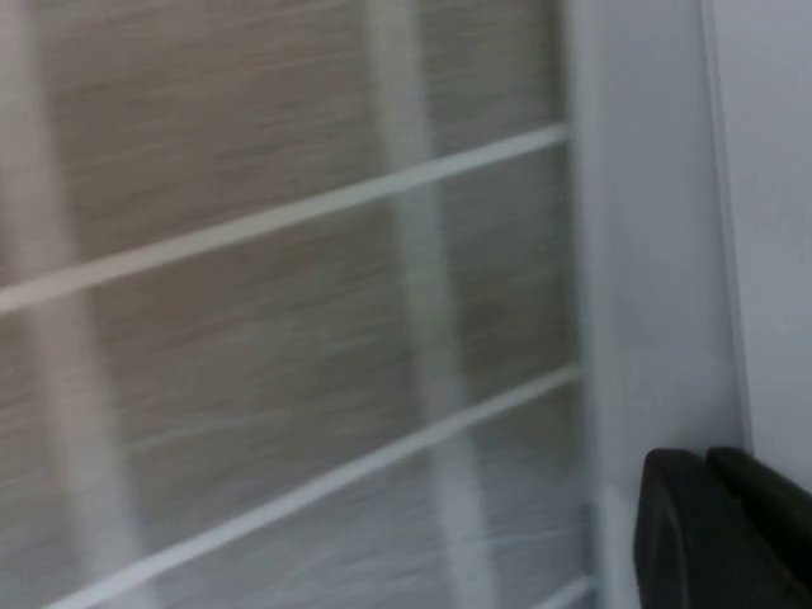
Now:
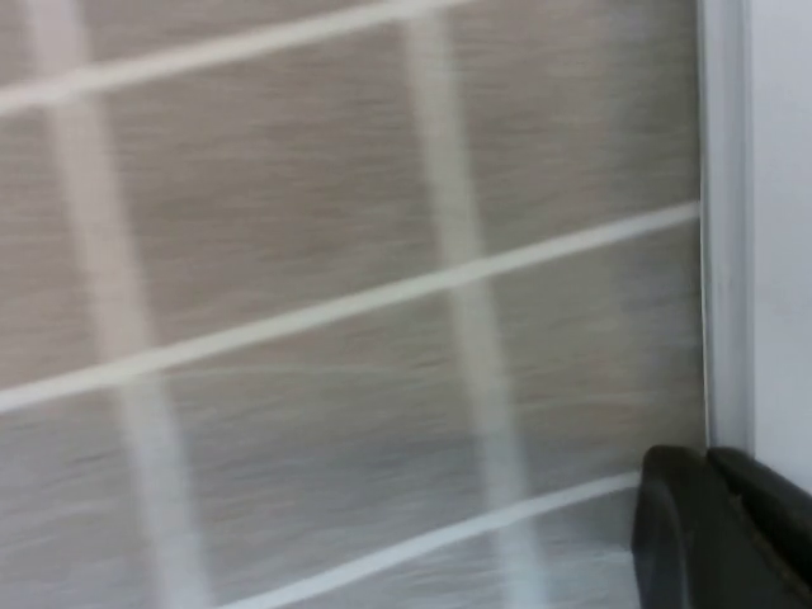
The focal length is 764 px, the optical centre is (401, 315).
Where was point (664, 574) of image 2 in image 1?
on the gripper
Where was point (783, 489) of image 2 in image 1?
on the gripper
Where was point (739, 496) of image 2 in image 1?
on the gripper
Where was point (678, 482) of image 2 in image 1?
on the gripper
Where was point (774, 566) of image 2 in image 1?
on the gripper
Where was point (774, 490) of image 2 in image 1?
on the gripper
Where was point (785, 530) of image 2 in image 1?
on the gripper
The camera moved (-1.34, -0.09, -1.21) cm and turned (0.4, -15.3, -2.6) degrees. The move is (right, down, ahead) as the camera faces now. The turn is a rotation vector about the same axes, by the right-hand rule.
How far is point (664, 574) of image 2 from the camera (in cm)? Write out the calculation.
Match in image 1: it moves with the camera, so can't triangulate
Estimated depth ≈ 9.8 cm
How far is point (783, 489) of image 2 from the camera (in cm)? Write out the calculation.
Match in image 1: it moves with the camera, so can't triangulate
Estimated depth ≈ 9.6 cm
